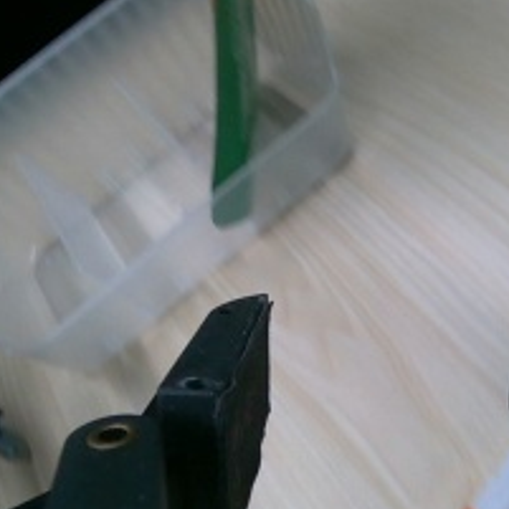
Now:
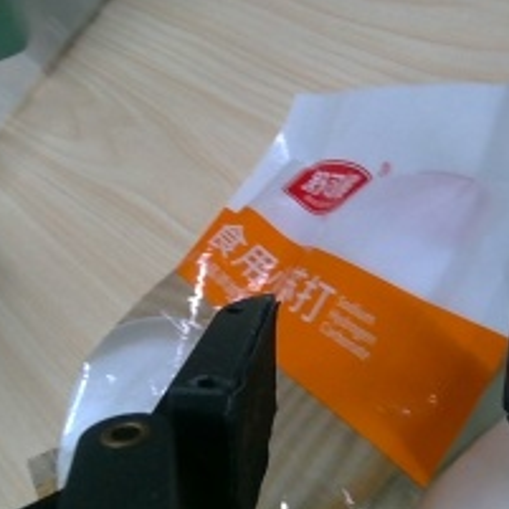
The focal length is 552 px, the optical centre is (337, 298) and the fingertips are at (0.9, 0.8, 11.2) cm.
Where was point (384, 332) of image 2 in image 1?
out of view
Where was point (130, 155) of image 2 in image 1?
[345, 371]
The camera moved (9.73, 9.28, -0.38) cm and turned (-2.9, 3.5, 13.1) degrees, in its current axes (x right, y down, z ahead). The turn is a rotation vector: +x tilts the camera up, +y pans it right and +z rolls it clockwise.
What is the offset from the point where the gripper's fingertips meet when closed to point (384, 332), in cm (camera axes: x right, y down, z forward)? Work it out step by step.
Match in image 1: out of view, so can't triangulate
Estimated depth: about 14.8 cm
Right of the camera = (x - centre x) * depth / focal length = (384 - 337) * 14.8 / 552 = 1.3 cm
Down from the camera = (y - centre y) * depth / focal length = (332 - 298) * 14.8 / 552 = 0.9 cm
Offset = (right, down, depth) - fingertips = (1.3, 0.9, 14.8) - (0.9, 0.8, 11.2) = (0.4, 0.1, 3.6) cm
Between the fingers? no
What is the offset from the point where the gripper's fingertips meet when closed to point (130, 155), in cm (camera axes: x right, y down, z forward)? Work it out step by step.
Match in image 1: (345, 371)
Lens distortion: small
Corrected for the turn = (345, 371) rotated by (2.9, -3.5, -13.1) degrees = (325, 343)
Disparity in x = 325 - 130 = 195 px
Pixels from centre = 325 - 337 = -12 px
Depth = (focal length * move right - pixels from centre * move ahead) / disparity = (552 * 9.73 - (-12) * (-0.38)) / 195 = (5370.96 - 4.56) / 195 = 5366.4 / 195 = 27.5 cm
Right of the camera = (x - centre x) * depth / focal length = (130 - 337) * 27.5 / 552 = -10.3 cm
Down from the camera = (y - centre y) * depth / focal length = (155 - 298) * 27.5 / 552 = -7.1 cm
Offset = (right, down, depth) - fingertips = (-10.3, -7.1, 27.5) - (0.9, 0.8, 11.2) = (-11.2, -7.9, 16.3) cm
Between the fingers? no
